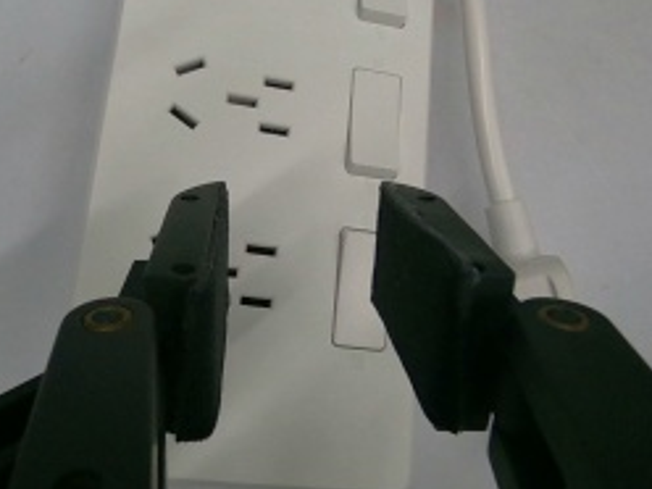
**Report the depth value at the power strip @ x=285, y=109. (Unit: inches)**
about 5.8 inches

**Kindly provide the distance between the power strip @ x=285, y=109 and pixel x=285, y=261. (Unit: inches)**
about 1.6 inches

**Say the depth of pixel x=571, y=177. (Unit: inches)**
about 7.6 inches

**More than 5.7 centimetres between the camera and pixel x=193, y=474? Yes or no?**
yes

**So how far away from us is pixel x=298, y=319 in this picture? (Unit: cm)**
about 13.9 centimetres

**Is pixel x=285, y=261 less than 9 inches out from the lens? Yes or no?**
yes

